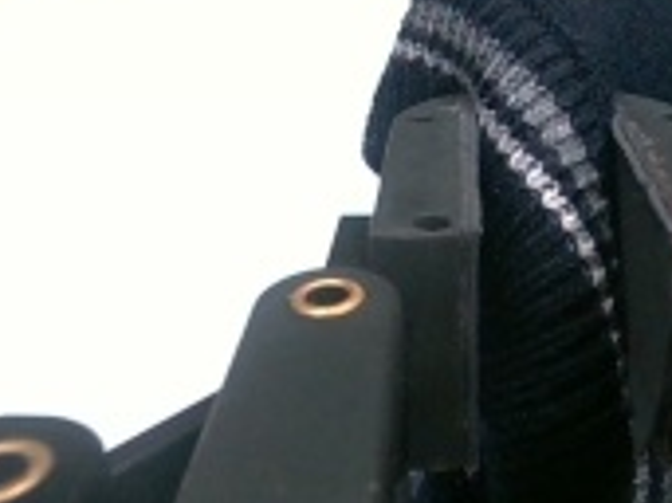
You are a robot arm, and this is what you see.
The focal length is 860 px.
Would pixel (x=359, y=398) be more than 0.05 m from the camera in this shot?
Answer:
Yes
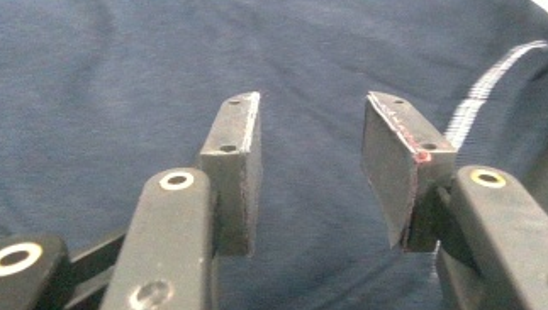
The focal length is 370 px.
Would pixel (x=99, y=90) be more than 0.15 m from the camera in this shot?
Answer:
Yes
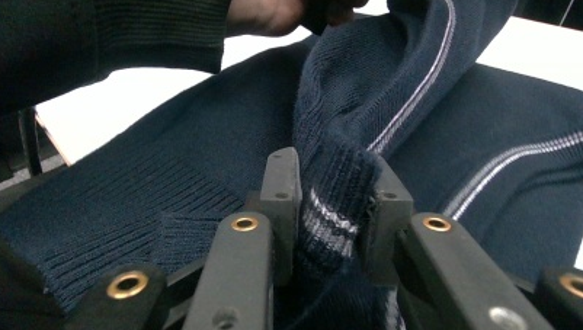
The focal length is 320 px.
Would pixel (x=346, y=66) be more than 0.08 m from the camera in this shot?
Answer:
Yes
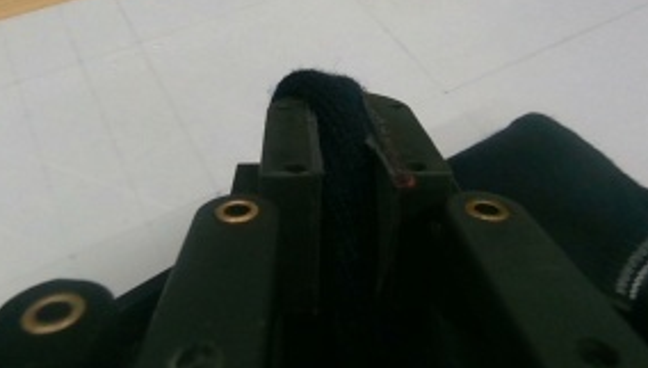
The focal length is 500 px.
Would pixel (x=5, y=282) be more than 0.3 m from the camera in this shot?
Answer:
No
